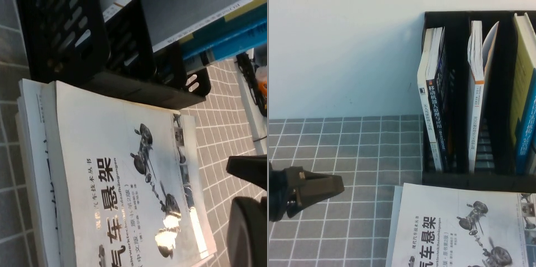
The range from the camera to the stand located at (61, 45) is 33 cm.
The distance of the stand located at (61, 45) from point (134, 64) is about 9 cm.
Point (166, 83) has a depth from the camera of 45 cm.
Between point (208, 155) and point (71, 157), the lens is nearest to point (71, 157).
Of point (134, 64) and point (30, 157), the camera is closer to point (30, 157).
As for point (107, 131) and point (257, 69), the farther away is point (257, 69).
